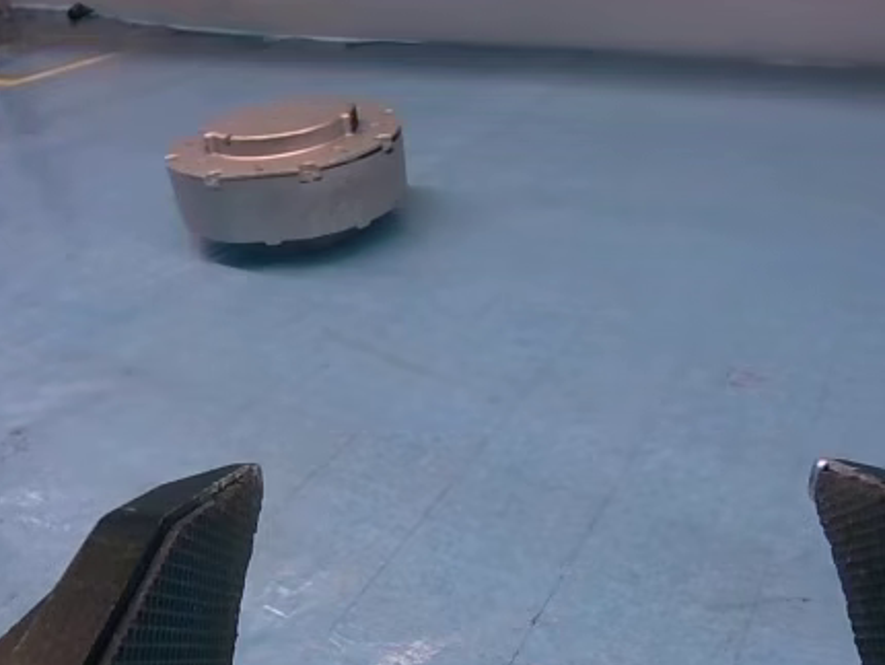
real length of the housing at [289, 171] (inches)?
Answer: 3.6 inches or so.
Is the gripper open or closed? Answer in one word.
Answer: Open
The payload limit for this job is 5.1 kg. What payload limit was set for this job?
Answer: The payload limit is 5.1 kg.
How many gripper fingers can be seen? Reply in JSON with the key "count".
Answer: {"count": 2}
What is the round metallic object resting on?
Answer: A blue surface
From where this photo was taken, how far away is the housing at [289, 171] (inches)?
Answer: About 11.7 inches.
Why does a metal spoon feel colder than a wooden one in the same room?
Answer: Metal conducts heat away from your hand faster than wood does.
